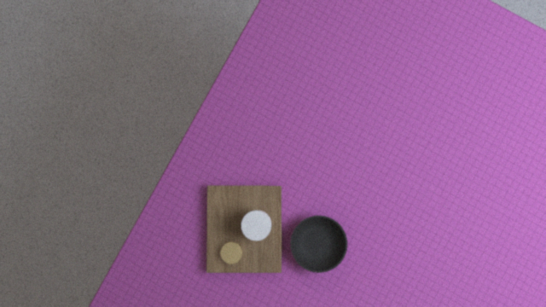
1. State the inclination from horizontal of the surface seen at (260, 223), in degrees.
0 deg
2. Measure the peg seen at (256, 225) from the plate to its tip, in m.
0.039 metres
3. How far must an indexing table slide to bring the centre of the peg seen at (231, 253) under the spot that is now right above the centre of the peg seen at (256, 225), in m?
0.061 metres
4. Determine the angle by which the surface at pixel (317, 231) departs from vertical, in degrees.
87 deg
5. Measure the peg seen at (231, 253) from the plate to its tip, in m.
0.006 metres
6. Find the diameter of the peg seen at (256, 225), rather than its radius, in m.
0.047 metres
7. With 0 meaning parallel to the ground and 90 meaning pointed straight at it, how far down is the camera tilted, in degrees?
87 deg
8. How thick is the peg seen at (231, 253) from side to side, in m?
0.034 metres
